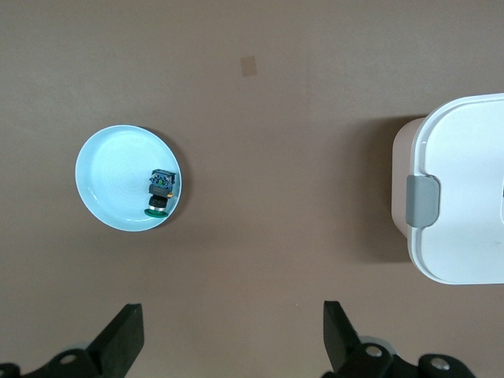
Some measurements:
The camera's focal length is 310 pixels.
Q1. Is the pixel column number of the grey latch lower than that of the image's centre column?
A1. no

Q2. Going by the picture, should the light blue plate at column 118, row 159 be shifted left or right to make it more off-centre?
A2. left

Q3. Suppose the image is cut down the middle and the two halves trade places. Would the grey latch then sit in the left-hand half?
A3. yes

